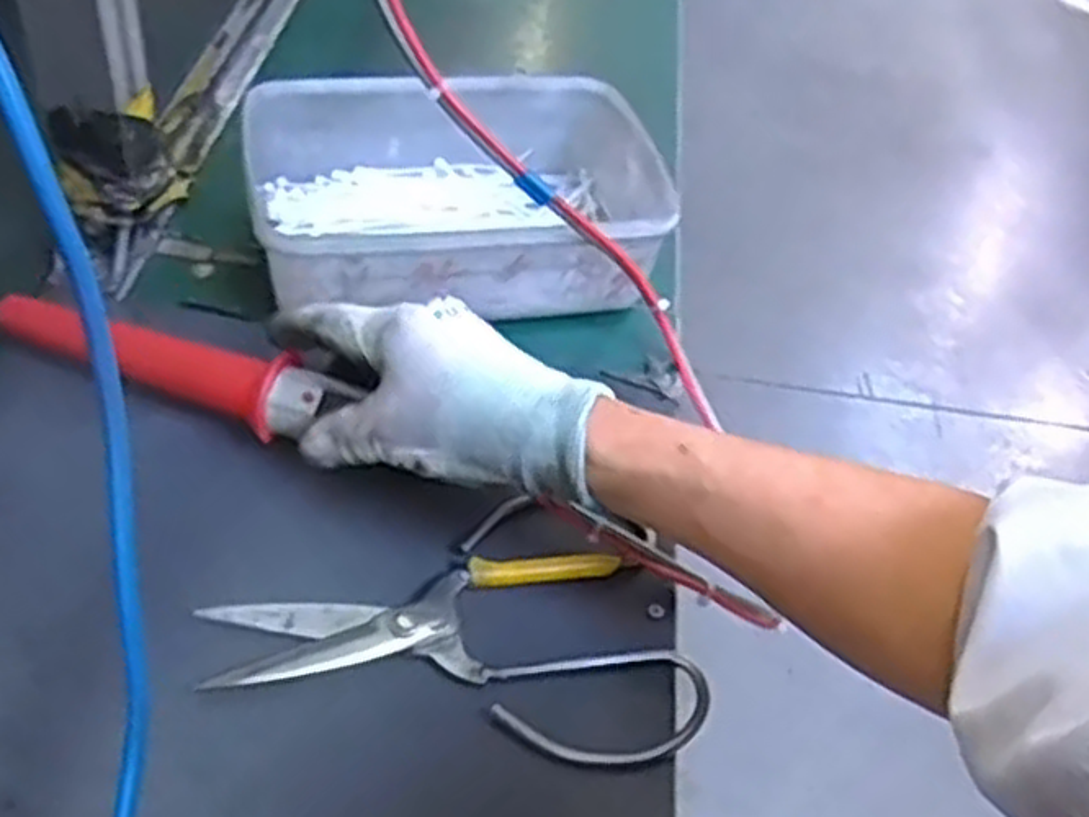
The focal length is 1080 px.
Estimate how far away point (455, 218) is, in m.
0.583
